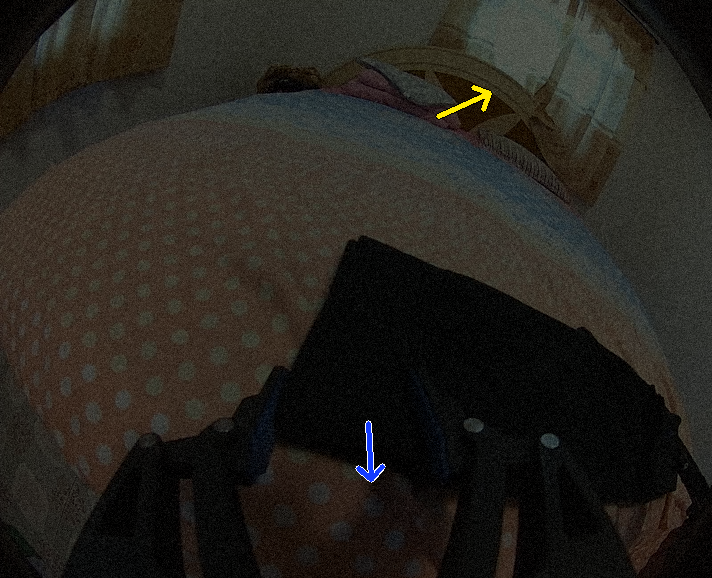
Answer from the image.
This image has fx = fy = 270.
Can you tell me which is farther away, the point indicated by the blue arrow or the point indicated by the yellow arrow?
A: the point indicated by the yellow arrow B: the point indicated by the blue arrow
A
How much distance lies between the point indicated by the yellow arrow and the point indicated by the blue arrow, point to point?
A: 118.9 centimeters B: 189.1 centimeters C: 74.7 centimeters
B
